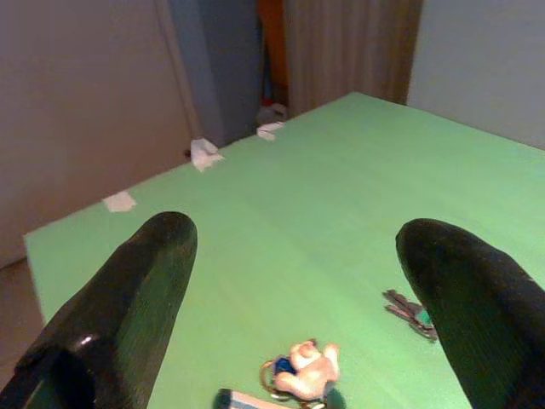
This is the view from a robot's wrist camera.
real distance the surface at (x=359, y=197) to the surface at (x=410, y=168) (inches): 3.8
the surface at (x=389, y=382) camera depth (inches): 10.3
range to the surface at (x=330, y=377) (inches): 10.0
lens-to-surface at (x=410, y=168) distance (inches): 18.4
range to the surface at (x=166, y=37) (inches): 38.8
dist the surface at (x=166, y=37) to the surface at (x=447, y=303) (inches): 43.0
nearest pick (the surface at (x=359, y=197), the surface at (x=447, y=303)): surface at (x=447, y=303)
